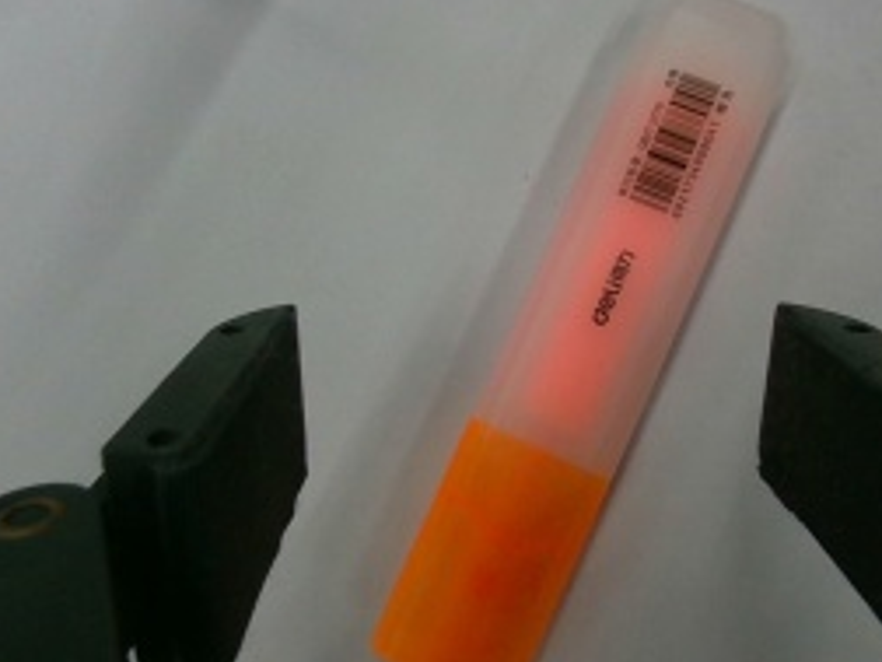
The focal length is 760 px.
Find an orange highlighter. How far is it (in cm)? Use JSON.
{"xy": [516, 506], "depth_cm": 11.7}
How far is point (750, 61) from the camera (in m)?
0.12
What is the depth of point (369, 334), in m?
0.14
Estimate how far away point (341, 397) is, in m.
0.14
